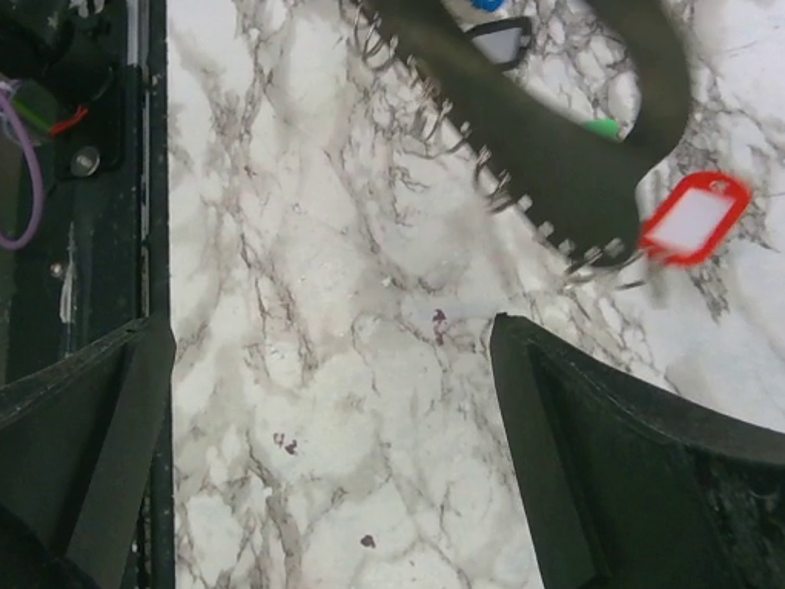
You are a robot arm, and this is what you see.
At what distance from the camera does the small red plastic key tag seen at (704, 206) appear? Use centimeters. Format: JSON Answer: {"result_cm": 20.0}
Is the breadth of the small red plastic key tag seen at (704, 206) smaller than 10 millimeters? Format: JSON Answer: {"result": false}
